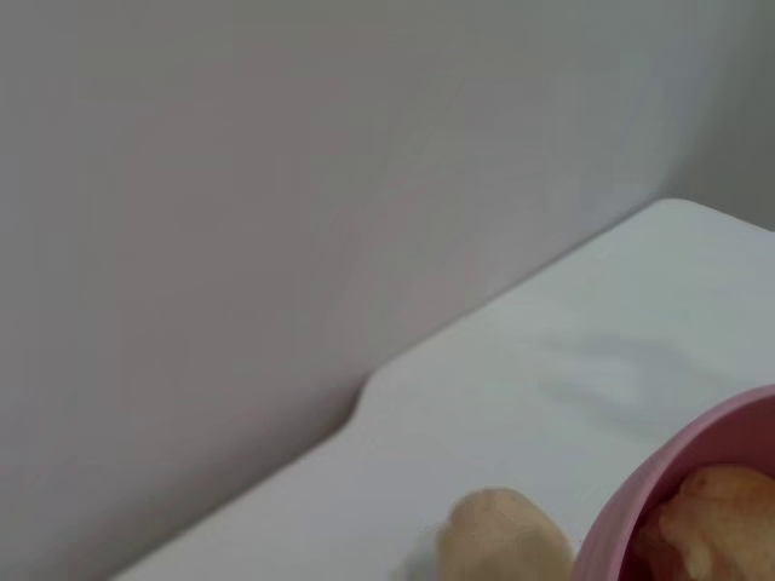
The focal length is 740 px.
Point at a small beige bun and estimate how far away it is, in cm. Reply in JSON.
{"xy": [503, 538], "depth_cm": 29.0}
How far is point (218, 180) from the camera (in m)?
0.30
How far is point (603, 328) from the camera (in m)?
0.50
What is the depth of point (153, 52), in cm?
25.3
